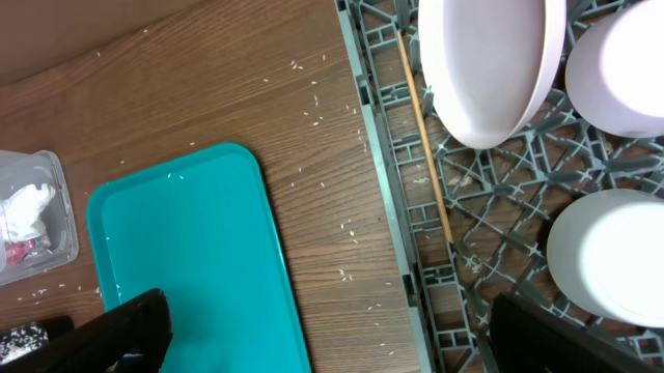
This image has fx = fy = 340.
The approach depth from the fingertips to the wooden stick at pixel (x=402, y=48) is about 33.6 centimeters.
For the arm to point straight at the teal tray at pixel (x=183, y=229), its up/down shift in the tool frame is 18.7 centimeters down.
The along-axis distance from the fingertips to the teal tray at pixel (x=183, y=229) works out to 33.9 centimeters.
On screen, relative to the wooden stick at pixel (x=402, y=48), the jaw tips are lower.
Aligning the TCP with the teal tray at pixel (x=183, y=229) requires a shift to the left.
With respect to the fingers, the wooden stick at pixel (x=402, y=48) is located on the right.
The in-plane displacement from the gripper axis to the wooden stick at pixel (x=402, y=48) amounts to 7.9 centimeters to the right and 5.5 centimeters up.
